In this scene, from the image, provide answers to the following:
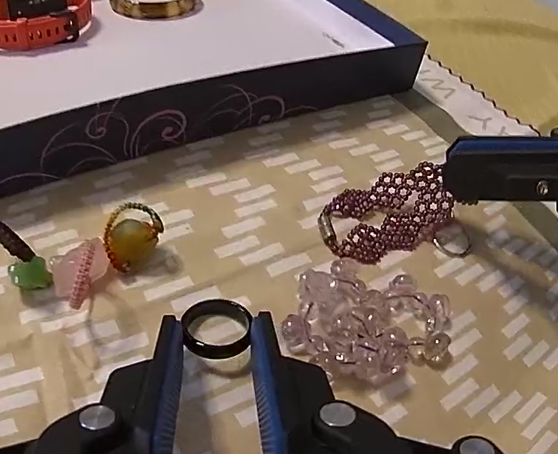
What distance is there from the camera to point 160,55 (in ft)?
0.78

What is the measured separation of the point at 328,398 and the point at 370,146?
5.76 inches

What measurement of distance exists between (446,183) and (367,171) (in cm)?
4.3

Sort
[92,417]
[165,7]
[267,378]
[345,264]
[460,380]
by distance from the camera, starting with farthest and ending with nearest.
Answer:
[165,7] → [345,264] → [460,380] → [267,378] → [92,417]

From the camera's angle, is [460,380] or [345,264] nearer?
[460,380]

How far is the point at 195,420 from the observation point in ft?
0.39

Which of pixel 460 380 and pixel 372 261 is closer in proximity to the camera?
pixel 460 380

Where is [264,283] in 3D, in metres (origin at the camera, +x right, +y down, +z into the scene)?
(-0.005, 0.019, 0.153)

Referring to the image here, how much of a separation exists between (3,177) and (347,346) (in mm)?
136

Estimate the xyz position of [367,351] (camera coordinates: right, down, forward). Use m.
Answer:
(0.029, 0.039, 0.142)

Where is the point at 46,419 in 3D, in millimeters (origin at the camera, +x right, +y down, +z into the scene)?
(-62, 54, 108)

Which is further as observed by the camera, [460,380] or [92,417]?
[460,380]

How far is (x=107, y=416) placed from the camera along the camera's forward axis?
7.5 centimetres

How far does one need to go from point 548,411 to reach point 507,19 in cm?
38.7

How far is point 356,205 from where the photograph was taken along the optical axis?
7.22 inches

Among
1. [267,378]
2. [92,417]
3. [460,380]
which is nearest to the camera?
[92,417]

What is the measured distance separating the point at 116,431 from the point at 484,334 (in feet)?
0.43

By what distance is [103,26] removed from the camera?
0.25m

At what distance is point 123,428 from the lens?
7.6cm

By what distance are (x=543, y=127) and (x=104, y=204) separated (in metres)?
0.26

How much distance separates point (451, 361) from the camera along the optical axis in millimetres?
145

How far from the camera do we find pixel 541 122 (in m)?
0.27

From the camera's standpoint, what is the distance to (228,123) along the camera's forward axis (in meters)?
0.20
